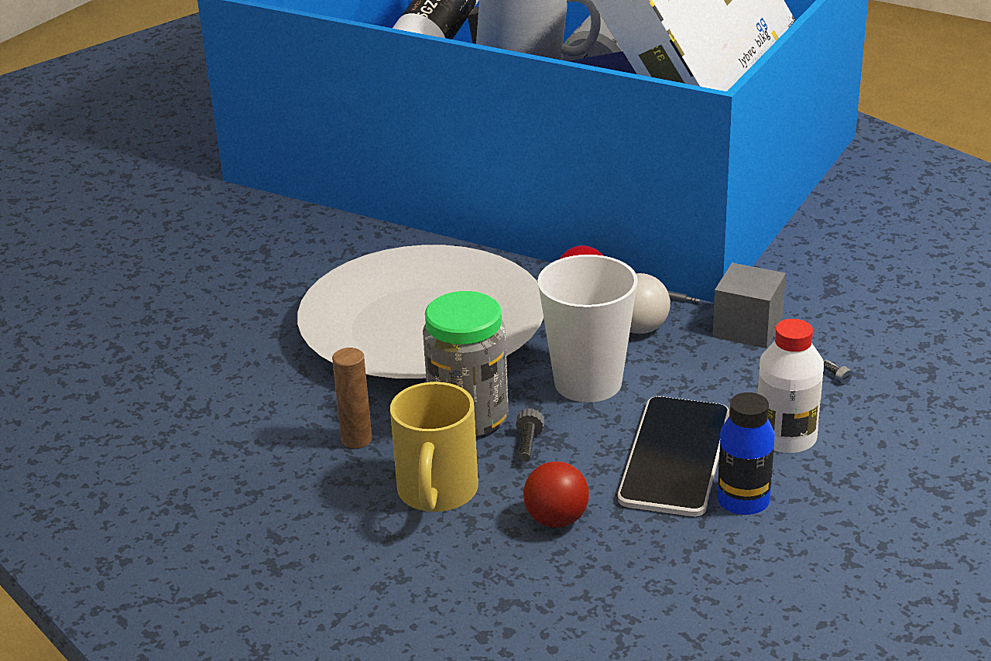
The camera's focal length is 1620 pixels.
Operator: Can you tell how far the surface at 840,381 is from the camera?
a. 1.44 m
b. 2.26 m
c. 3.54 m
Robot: a.
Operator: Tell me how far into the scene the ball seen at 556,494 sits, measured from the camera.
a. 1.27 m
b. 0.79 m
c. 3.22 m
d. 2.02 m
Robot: a.
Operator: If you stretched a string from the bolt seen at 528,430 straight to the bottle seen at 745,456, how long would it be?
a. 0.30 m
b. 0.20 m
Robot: b.
